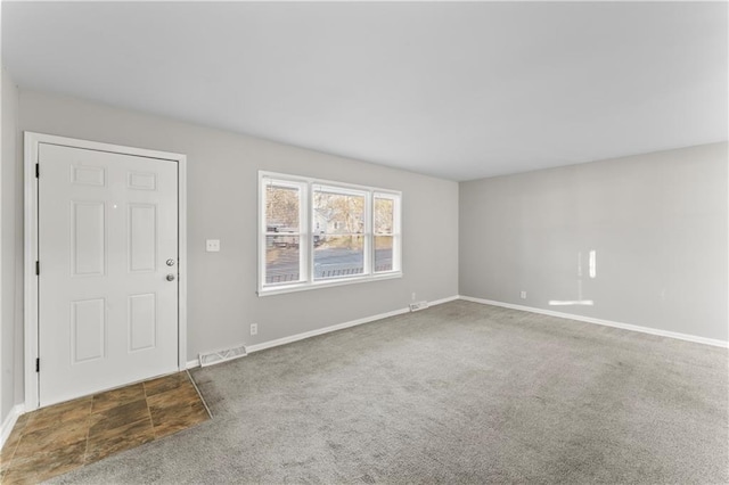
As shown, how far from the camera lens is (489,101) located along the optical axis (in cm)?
269

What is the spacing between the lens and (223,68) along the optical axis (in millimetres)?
2141

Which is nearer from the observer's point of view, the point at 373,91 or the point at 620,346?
the point at 373,91

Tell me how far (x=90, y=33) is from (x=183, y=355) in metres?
2.75

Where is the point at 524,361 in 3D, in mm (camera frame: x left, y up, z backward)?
(-1761, -1310, -3352)

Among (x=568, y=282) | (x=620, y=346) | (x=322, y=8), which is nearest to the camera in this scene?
(x=322, y=8)

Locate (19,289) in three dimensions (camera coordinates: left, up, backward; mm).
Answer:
(2676, -367, -2365)

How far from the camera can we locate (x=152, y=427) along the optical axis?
2.20m

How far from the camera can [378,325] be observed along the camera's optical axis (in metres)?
4.68

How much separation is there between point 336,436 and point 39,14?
3037 millimetres

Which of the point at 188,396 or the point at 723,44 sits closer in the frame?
the point at 723,44

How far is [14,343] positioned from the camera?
2320 mm

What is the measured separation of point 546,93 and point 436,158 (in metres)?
2.12

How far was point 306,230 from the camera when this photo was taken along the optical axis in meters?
4.11

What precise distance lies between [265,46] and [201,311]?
8.67ft

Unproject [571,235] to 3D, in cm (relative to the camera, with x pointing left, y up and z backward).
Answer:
(-342, 12, -504)

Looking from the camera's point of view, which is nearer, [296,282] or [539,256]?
[296,282]

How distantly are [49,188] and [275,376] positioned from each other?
97.8 inches

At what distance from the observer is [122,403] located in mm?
2510

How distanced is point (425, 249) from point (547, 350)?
2.66m

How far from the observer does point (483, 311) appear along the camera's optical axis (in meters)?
5.51

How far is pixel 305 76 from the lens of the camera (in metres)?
2.25

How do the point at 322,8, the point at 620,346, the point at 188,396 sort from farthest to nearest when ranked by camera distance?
1. the point at 620,346
2. the point at 188,396
3. the point at 322,8
